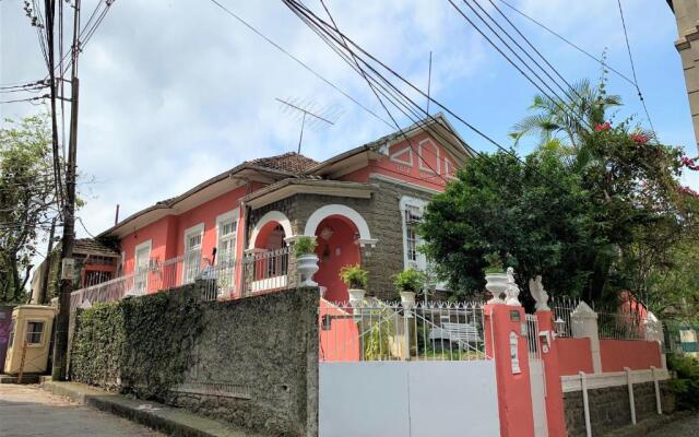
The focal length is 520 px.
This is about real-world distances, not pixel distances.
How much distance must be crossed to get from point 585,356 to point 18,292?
25.1 meters

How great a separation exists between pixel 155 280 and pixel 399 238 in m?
6.07

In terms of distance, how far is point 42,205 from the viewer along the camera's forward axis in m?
17.1

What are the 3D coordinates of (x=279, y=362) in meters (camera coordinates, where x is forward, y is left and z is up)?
(7.26, 0.98, -2.00)

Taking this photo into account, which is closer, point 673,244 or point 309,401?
point 309,401

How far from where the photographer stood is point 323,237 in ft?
46.5

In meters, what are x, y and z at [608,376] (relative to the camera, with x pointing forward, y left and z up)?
(10.02, -4.98, -3.03)

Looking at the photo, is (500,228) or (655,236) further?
(655,236)

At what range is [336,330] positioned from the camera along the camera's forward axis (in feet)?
22.8

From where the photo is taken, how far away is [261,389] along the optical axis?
746 centimetres

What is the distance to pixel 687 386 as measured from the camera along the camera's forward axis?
12797 mm

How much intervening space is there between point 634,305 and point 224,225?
469 inches

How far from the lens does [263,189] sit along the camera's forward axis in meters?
13.2

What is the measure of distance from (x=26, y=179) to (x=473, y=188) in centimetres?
1952

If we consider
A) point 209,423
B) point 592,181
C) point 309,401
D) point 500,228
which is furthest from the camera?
point 592,181

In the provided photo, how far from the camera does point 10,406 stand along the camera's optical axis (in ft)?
33.2

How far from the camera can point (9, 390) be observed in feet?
42.4

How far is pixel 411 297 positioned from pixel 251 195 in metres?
5.61

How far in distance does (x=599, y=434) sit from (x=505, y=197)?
14.9ft

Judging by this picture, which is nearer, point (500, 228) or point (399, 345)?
point (399, 345)

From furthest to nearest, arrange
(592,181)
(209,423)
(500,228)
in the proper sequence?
(592,181) > (500,228) > (209,423)

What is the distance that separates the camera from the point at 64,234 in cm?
1355

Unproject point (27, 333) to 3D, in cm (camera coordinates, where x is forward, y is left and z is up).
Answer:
(1538, 949, -340)
